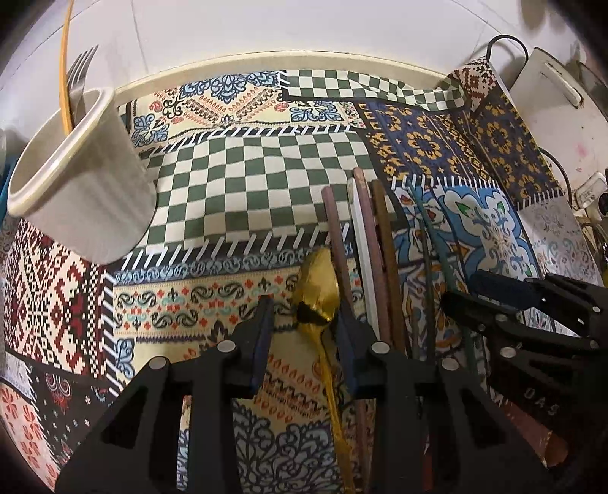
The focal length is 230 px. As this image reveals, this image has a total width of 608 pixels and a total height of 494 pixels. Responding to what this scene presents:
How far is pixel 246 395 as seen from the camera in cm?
6.2

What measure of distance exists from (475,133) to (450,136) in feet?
0.138

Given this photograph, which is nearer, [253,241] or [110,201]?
[110,201]

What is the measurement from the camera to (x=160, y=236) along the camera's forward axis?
0.137 metres

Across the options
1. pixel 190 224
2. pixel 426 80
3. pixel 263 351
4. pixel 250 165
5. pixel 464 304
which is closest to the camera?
pixel 263 351

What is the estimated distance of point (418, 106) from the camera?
237 mm

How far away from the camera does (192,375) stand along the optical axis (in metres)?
0.061

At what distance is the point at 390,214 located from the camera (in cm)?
15.8

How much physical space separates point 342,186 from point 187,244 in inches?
4.53

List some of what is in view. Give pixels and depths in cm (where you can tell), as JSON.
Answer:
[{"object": "white board", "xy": [562, 125]}, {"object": "gold spoon", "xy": [318, 290], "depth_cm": 11.3}, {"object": "cream cup", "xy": [84, 190]}, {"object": "fork", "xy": [78, 76]}, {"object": "patterned cloth", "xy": [243, 190], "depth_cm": 15.6}]

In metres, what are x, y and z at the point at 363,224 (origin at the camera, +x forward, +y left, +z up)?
(0.150, -0.039, 0.013)

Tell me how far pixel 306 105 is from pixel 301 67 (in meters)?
0.056

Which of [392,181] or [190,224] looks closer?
[190,224]

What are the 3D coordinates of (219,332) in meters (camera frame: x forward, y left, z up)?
(0.117, 0.047, -0.049)

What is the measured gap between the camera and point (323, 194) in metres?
0.161

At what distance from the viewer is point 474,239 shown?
15.9 cm

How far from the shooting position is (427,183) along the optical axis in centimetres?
17.8

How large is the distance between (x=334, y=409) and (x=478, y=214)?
0.651 feet
